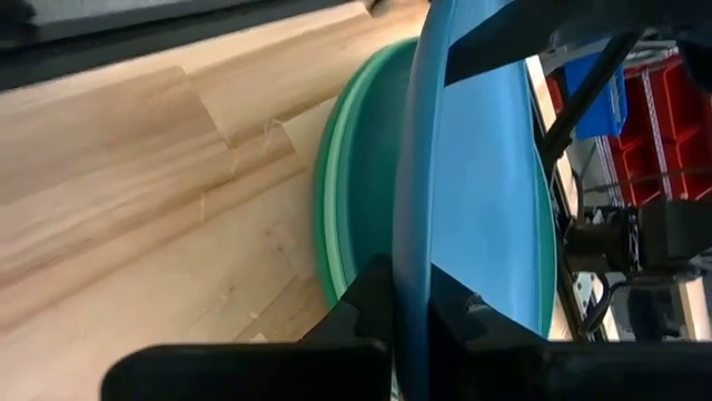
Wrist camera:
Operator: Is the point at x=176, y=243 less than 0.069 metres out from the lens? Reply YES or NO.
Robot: NO
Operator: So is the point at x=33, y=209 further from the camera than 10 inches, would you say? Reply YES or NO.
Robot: NO
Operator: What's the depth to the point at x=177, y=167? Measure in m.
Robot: 0.168 metres
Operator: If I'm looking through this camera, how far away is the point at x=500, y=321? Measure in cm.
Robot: 6.3 centimetres
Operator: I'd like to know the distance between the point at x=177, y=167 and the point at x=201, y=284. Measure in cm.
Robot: 5.6 centimetres
